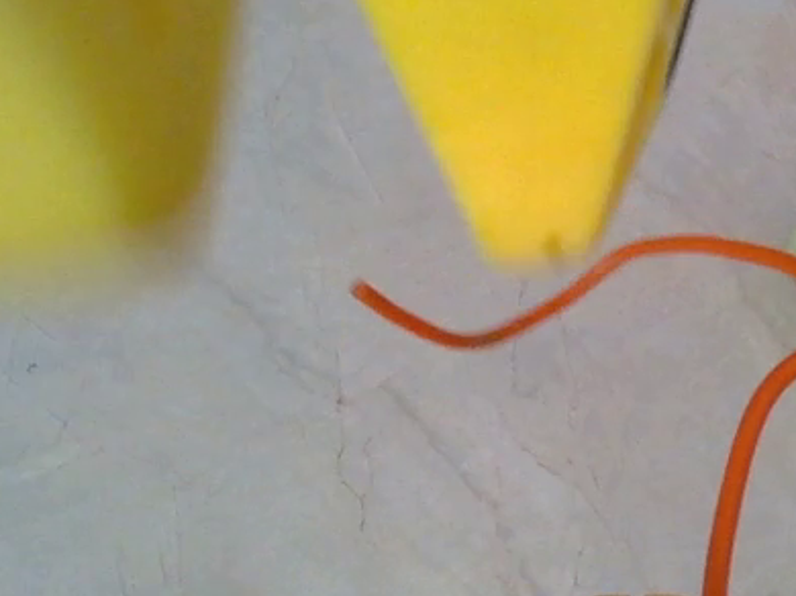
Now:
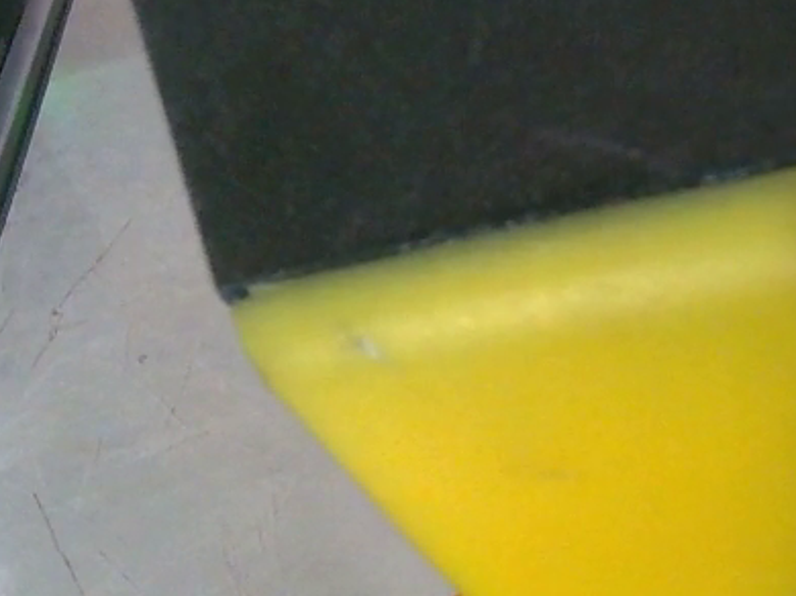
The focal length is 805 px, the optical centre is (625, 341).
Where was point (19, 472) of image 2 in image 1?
out of view
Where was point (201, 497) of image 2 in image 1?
[95, 519]
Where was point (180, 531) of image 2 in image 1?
[71, 558]
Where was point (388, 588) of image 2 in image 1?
out of view
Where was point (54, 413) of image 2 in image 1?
out of view
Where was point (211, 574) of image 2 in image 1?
out of view
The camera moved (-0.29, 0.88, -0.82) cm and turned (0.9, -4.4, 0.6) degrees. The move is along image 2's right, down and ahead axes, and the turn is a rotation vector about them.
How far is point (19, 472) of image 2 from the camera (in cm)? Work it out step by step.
Same point in image 1: out of view, so can't triangulate
Estimated depth ~ 25.0 cm
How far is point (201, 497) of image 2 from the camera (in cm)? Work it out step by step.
Same point in image 1: (95, 519)
Lens distortion: small
With the camera's turn undone = (95, 519) rotated by (-0.9, 4.4, -0.6) degrees = (180, 529)
Shift in y = 529 - 497 = 32 px
Pixels from centre = 529 - 341 = 188 px
Depth = (focal length * move down - pixels from centre * move ahead) / shift = (805 * 0.88 - 188 * (-0.82)) / 32 = (708.4 - (-154.16)) / 32 = 862.56 / 32 = 27.0 cm
